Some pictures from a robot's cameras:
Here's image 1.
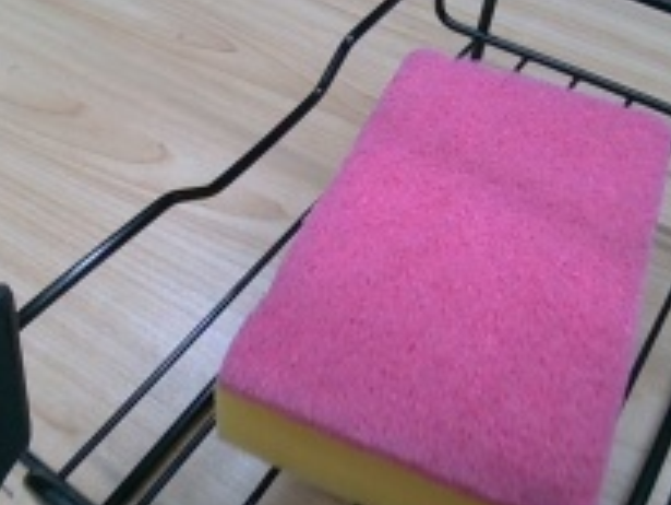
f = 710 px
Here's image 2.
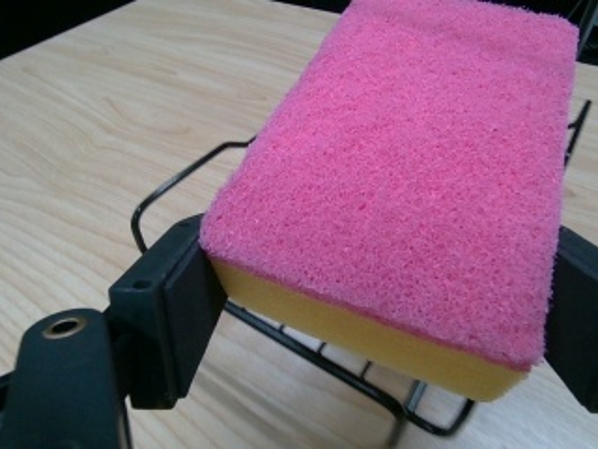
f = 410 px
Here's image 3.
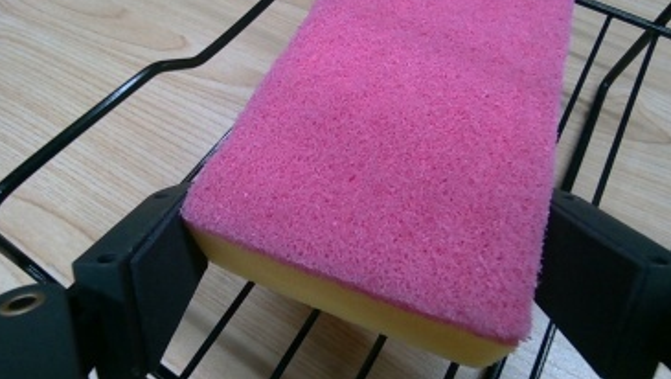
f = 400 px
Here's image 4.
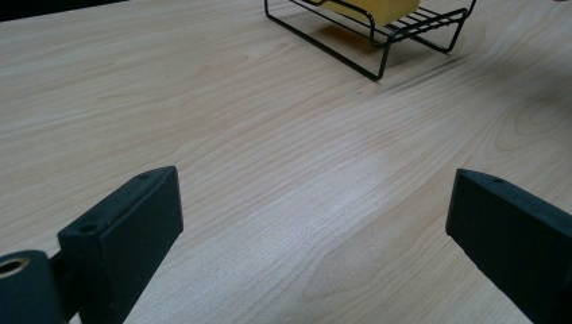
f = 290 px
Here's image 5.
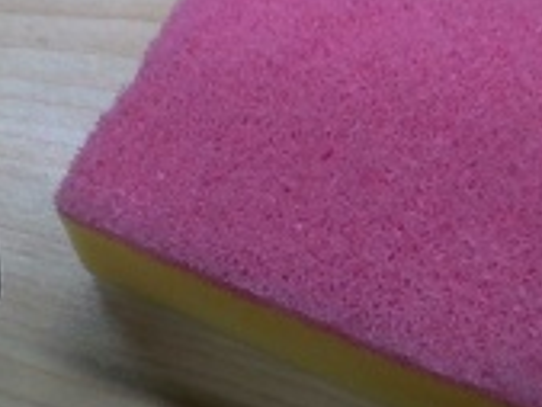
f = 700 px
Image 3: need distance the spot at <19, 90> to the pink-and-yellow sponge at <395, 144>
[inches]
7.3
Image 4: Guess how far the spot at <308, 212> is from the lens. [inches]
6.7
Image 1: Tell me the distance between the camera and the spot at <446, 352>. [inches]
5.2
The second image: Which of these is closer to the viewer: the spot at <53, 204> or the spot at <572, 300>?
spot at <572, 300>
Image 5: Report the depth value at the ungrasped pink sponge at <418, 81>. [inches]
3.8
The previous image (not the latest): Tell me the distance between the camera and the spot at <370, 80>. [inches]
10.5
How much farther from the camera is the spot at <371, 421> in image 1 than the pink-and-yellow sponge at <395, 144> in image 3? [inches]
1.6
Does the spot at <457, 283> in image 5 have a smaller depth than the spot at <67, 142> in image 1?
yes
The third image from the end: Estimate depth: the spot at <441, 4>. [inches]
4.2
